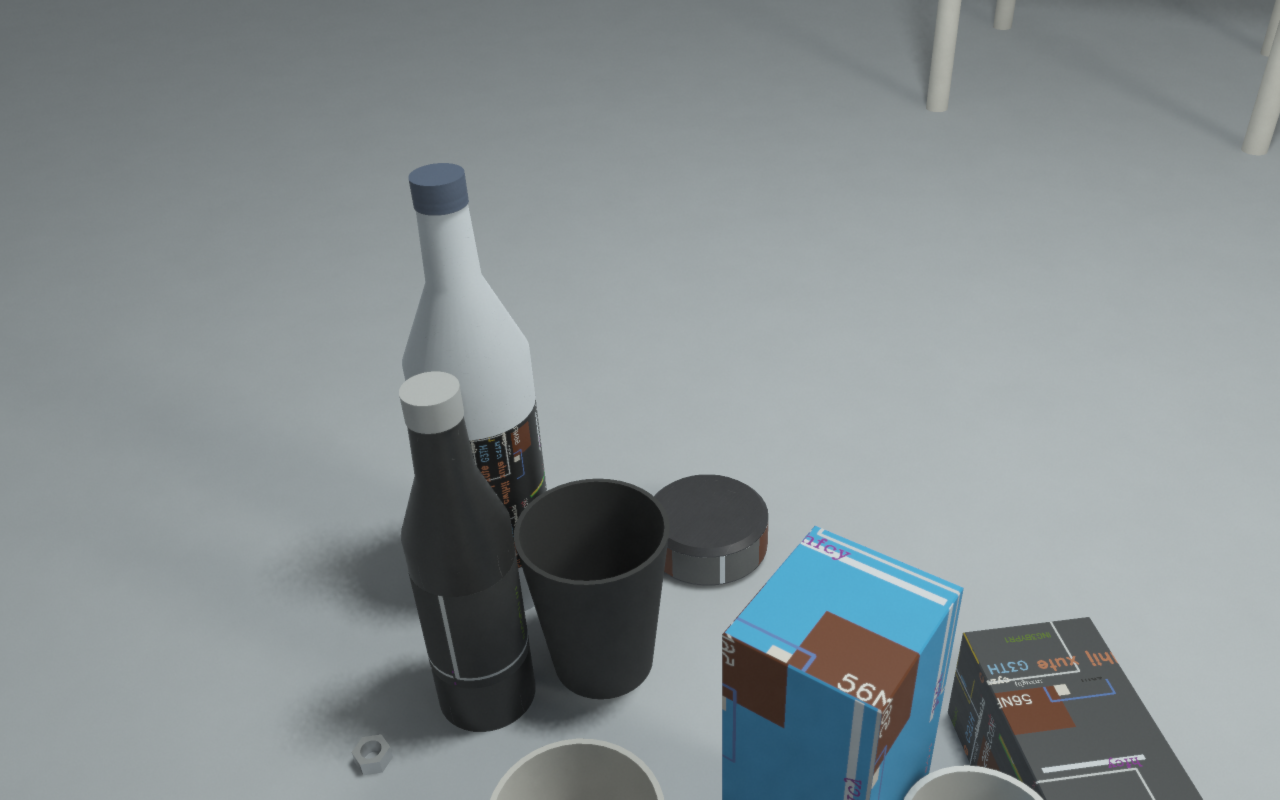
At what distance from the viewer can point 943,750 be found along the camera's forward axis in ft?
2.030

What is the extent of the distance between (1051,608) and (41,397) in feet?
2.806

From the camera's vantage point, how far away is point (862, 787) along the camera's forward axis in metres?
0.434

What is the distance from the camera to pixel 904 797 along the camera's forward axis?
1.627 ft

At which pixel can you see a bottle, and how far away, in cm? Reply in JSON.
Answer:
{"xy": [462, 566], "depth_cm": 56.4}

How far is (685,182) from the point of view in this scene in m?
1.271

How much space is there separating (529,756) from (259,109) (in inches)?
49.88

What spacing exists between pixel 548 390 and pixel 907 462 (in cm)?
30.9

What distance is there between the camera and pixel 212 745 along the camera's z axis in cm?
64.4

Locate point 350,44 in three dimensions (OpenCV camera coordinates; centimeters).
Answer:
(-47.8, -58.7, 177.0)

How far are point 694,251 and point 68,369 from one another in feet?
2.021

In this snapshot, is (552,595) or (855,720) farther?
(552,595)

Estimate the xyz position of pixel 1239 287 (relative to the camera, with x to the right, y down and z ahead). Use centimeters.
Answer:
(57.2, -10.7, 102.2)

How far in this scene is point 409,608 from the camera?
728 millimetres

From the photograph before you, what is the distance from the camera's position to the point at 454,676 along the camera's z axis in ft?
2.021

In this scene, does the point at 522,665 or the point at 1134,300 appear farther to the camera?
the point at 1134,300

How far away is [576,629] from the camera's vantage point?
612 mm

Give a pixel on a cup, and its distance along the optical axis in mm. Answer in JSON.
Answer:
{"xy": [603, 613], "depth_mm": 601}

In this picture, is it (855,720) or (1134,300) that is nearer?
(855,720)
